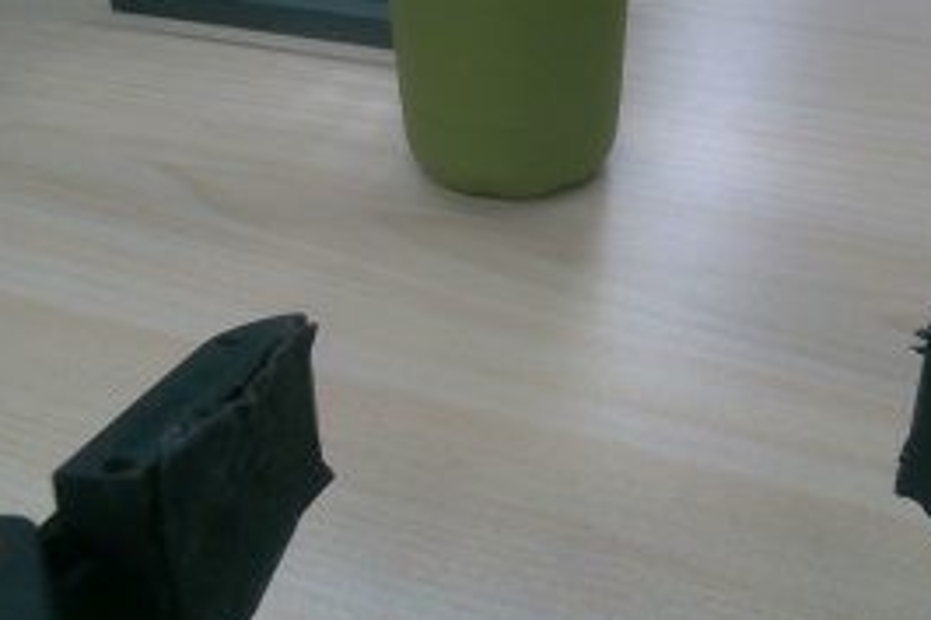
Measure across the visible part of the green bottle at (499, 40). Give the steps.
True size ≈ 6.4 cm
Endpoints: (397, 40), (621, 40)
Size in the image = 621 - 397 = 224 px
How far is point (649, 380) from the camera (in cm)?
17.8
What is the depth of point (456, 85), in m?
0.212
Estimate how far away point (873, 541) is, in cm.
14.5
